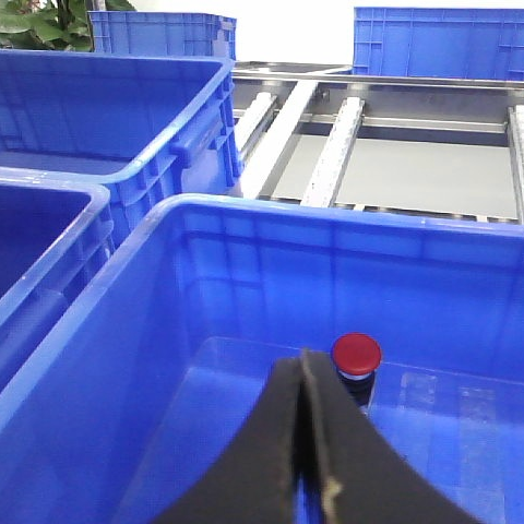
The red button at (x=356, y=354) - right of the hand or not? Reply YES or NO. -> YES.
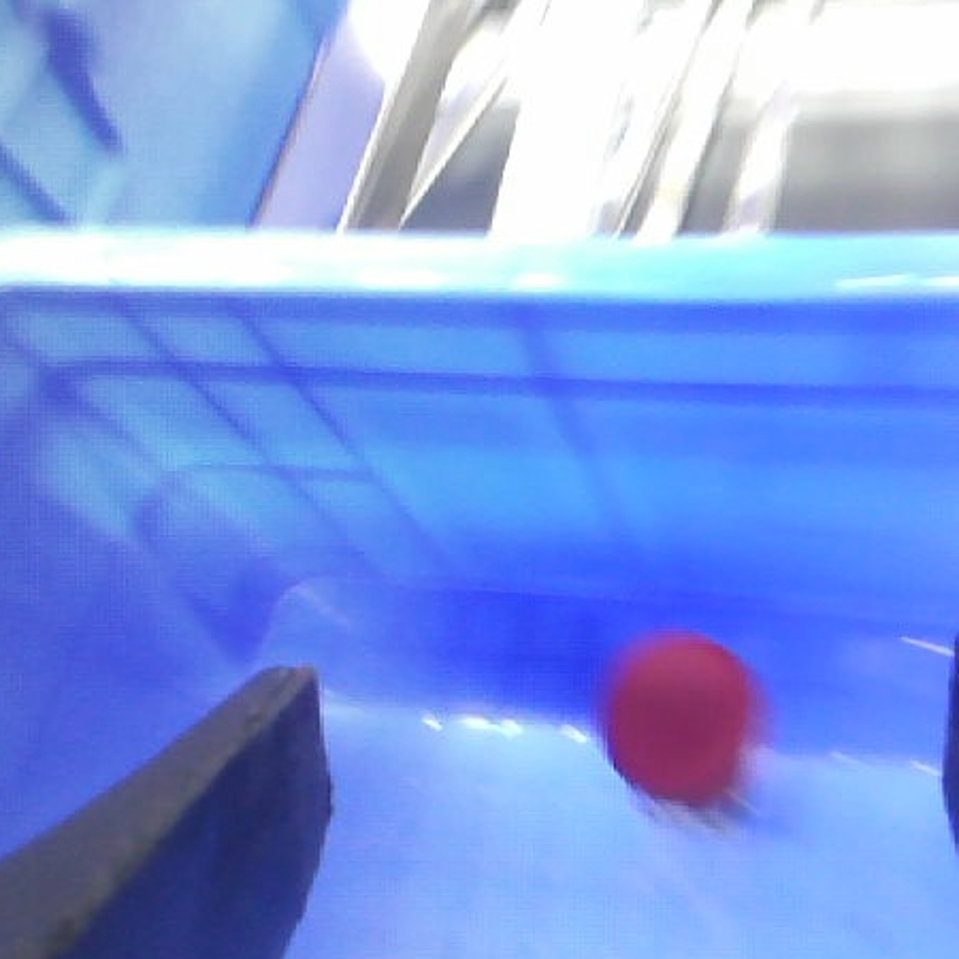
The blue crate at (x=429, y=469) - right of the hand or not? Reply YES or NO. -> NO.
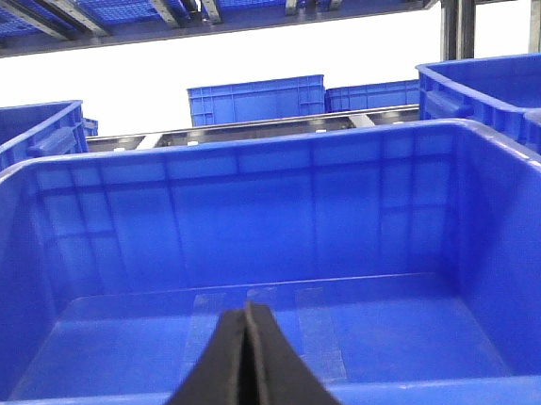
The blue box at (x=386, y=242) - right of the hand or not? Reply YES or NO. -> YES.
